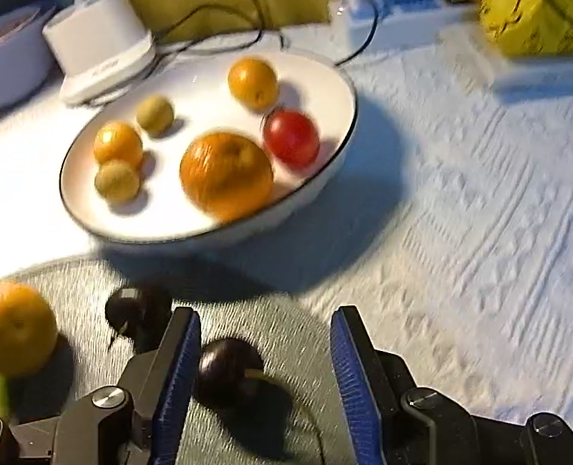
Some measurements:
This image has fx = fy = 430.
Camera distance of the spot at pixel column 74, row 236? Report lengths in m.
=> 0.231 metres.
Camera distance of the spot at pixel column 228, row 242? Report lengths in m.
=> 0.185 metres.
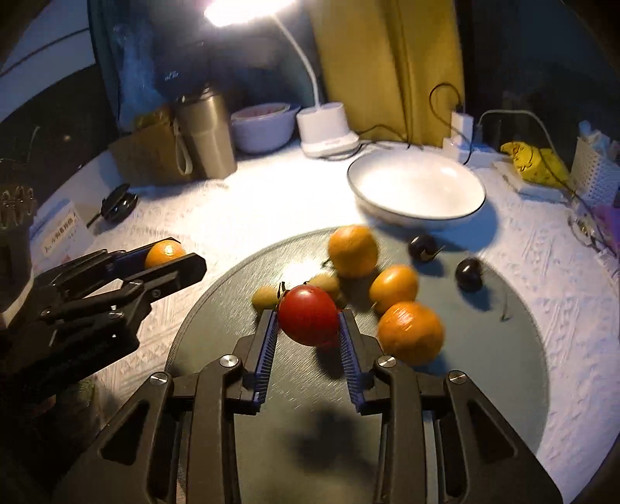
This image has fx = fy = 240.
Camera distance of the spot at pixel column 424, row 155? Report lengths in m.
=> 0.308 metres.
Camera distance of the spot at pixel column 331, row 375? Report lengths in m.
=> 0.146 metres.
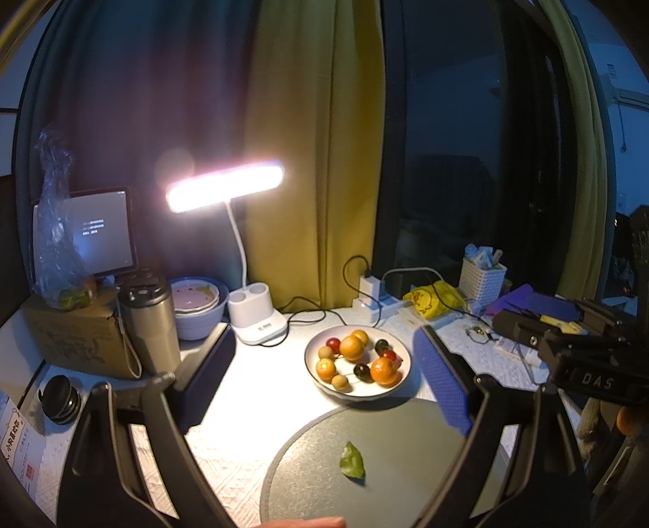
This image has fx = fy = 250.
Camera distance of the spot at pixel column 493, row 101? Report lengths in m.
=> 0.628 metres.
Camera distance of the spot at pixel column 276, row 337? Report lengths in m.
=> 0.470 metres.
